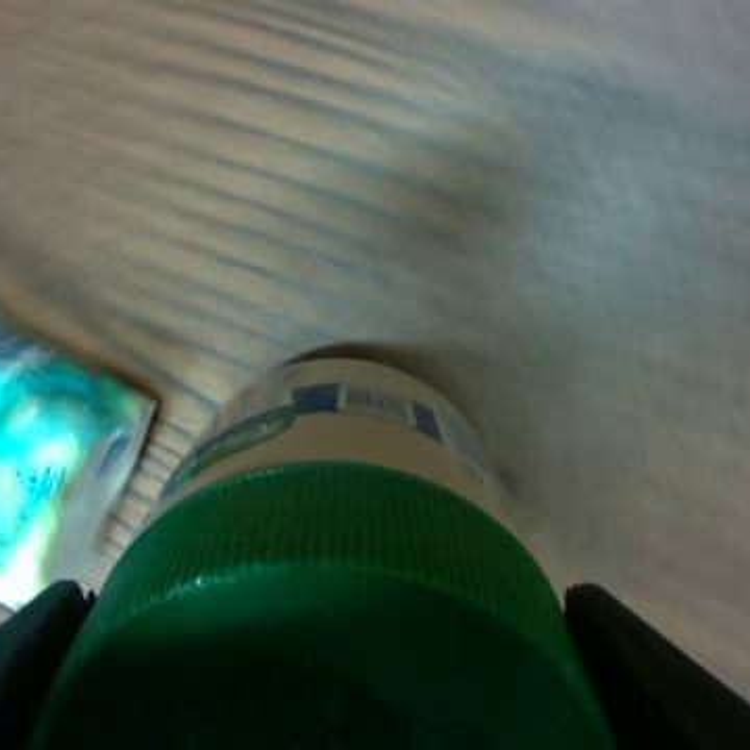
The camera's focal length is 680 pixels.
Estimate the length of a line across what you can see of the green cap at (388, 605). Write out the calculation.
Actual size: about 5.1 cm
Opposite edges: (96, 605), (557, 605)
Size in the image = 557 - 96 = 461 px
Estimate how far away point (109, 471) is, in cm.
15.4
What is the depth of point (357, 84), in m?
0.146
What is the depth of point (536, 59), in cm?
14.0
